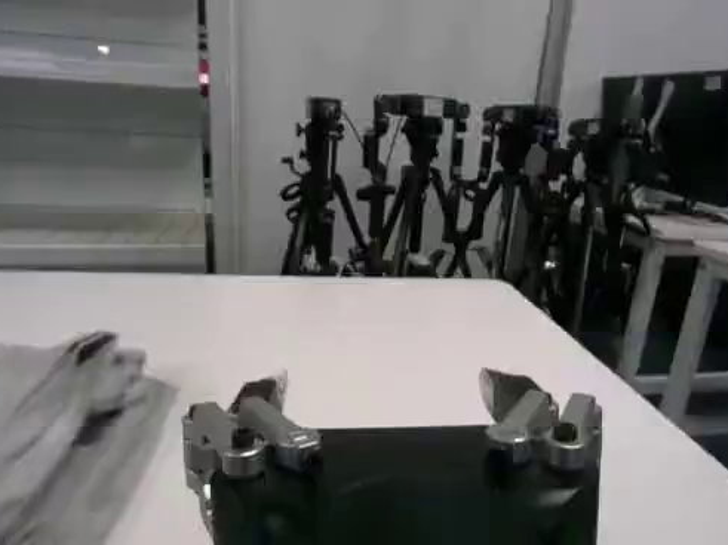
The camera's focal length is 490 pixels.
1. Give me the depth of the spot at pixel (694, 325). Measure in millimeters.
1147mm
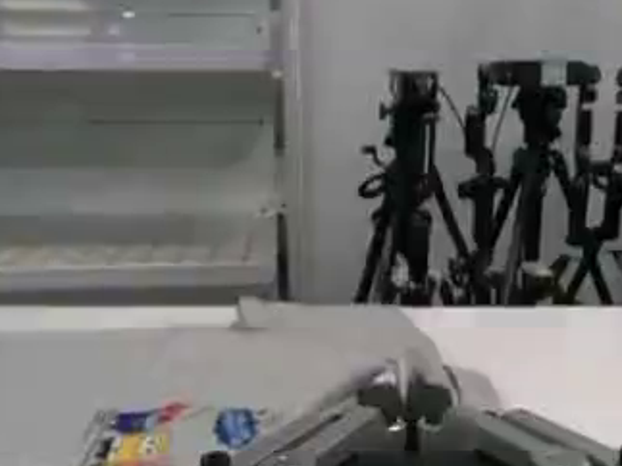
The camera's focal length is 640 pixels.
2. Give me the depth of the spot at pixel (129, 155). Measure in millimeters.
1479mm
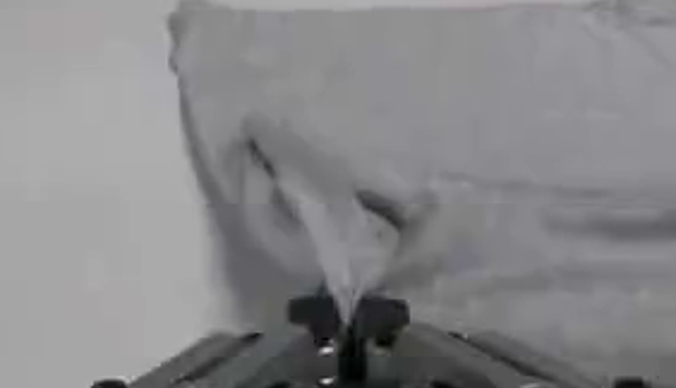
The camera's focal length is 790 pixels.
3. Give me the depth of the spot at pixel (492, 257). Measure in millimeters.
262mm
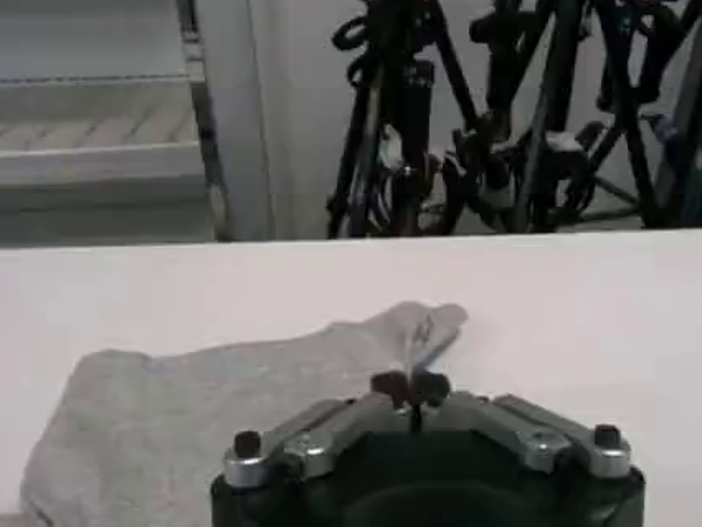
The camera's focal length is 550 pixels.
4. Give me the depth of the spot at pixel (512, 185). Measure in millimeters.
876mm
